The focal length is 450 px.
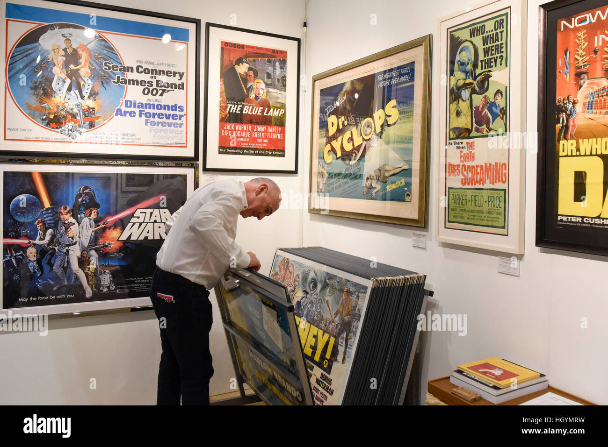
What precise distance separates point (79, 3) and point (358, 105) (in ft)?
6.63

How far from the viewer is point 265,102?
3746mm

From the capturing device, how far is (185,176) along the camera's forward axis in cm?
344

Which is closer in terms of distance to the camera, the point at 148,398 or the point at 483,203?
the point at 483,203

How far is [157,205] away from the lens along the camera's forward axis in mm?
3359

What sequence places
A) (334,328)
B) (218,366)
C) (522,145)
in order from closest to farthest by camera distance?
(522,145)
(334,328)
(218,366)

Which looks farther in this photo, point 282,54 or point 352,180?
point 282,54

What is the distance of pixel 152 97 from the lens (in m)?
3.31

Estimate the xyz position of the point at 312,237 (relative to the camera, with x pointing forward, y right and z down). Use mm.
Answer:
(3789, 72, 121)

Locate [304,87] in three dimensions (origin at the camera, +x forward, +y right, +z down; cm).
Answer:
(389, 1, -117)

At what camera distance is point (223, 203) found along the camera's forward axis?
7.86 ft

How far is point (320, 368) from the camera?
2.54 m

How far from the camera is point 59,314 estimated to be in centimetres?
309

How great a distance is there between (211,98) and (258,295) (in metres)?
1.95

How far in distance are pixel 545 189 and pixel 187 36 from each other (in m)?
2.73

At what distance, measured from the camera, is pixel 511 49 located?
204cm

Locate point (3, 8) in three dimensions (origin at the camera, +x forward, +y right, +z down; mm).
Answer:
(2914, -1934, -1388)

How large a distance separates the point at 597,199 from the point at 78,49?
3.18 metres

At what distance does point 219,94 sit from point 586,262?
109 inches

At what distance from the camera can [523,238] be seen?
202cm

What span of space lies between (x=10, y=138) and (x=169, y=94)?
108 centimetres

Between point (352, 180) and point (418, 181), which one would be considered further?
point (352, 180)

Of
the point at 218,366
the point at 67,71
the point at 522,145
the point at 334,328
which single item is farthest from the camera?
the point at 218,366
